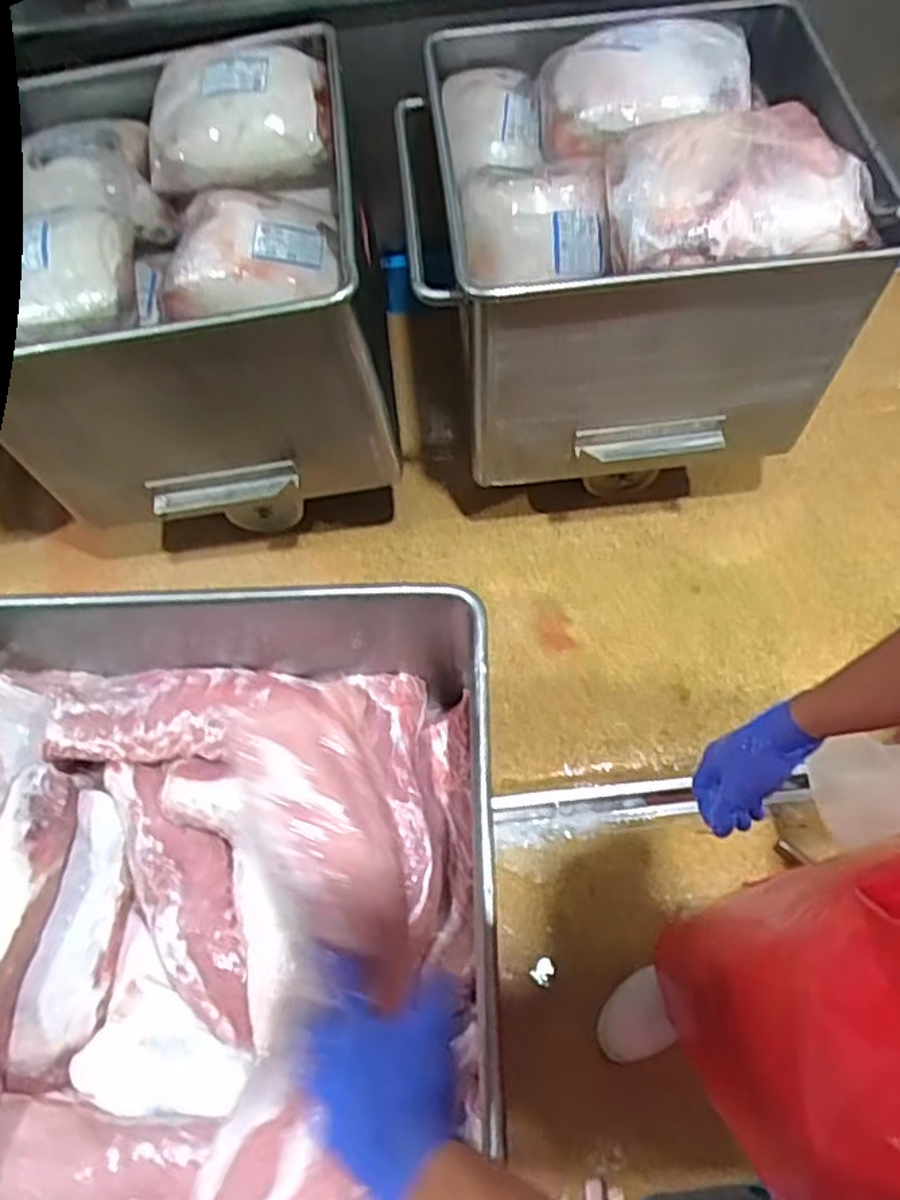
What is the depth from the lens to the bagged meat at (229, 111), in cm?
133.4
